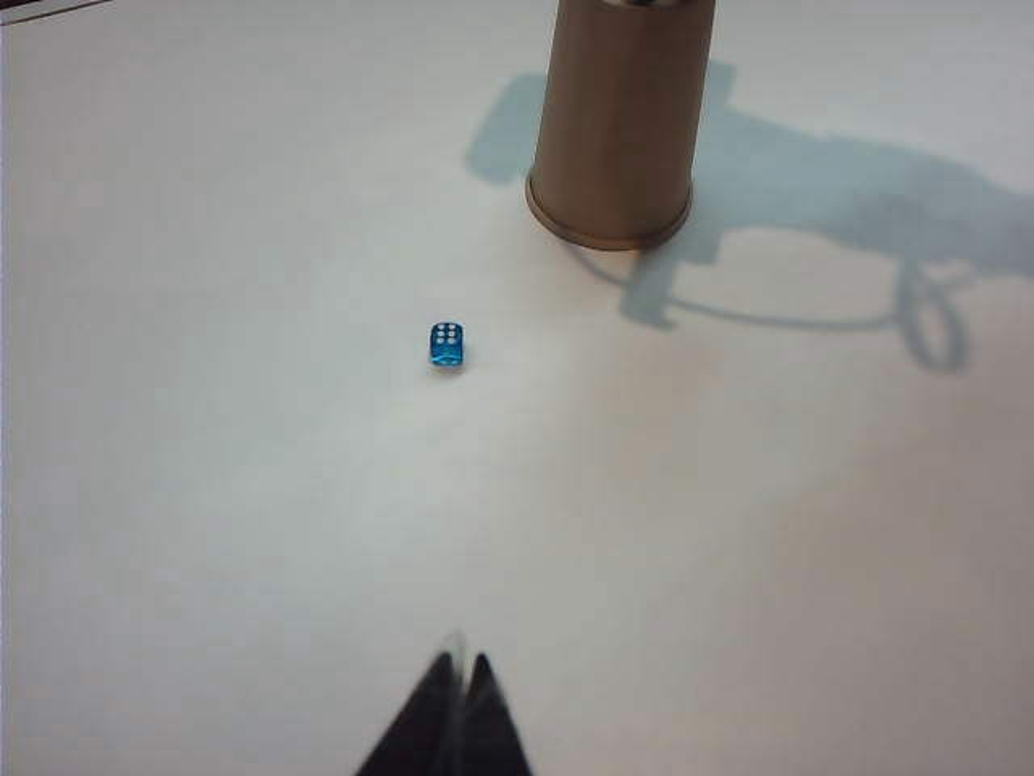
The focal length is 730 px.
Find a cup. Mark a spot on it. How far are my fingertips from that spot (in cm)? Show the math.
Where the fingertips would meet: pixel (459, 684), depth ~ 9.5 cm
Cup: pixel (617, 130), depth ~ 26.4 cm
Ahead = object depth - fingertip depth = 26.4 - 9.5 = 16.9 cm
Right of the fingertips ~ 4.1 cm
Down from the fingertips ~ -13.1 cm
Total distance = sqrt(ahead**2 + right**2 + down**2) = sqrt(16.9**2 + 4.1**2 + (-13.1)**2) = 21.8 cm
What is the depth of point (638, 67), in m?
0.246
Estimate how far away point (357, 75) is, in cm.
36.8
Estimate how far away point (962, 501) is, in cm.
24.2
